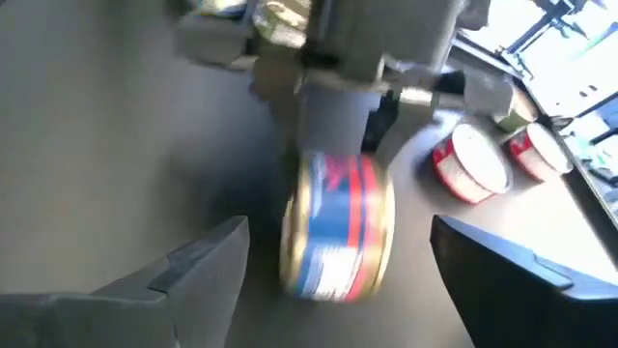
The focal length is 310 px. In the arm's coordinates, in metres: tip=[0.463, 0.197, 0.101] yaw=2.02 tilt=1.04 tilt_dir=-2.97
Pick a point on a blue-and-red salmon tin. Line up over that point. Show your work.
Blue-and-red salmon tin: pixel (340, 213)
Where the gripper would land: (254, 300)
Error right in the picture ≈ 0.016 m
Error up in the picture ≈ 0.024 m
Picture right, in the arm's axes = (cos(yaw), sin(yaw)) = (cos(2.02), sin(2.02)) = (-0.434, 0.901)
Picture up, in the arm's axes = (-sin(yaw), cos(yaw)) = (-0.901, -0.434)
Move = error right × picture right + error up × picture up = 0.016 × (-0.434, 0.901) + 0.024 × (-0.901, -0.434) = (-0.029, 0.004) m
Goal = tip + move = (0.463, 0.197) + (-0.029, 0.004) = (0.434, 0.201) m
Distance to move = √((-0.029)² + 0.004²) = 0.029 m
Already lined up (within 0.02 m)? 0.029 ≥ 0.02, so no
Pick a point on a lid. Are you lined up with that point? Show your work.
Lid: pixel (479, 155)
Where the gripper would land: (254, 300)
Error right in the picture ≈ 0.226 m
Error up in the picture ≈ 0.170 m
Picture right, in the arm's axes = (cos(yaw), sin(yaw)) = (cos(2.02), sin(2.02)) = (-0.434, 0.901)
Picture up, in the arm's axes = (-sin(yaw), cos(yaw)) = (-0.901, -0.434)
Move = error right × picture right + error up × picture up = 0.226 × (-0.434, 0.901) + 0.170 × (-0.901, -0.434) = (-0.251, 0.130) m
Goal = tip + move = (0.463, 0.197) + (-0.251, 0.130) = (0.212, 0.327) m
Distance to move = √((-0.251)² + 0.130²) = 0.283 m
Lined up (within 0.02 m)? 0.283 ≥ 0.02, so no
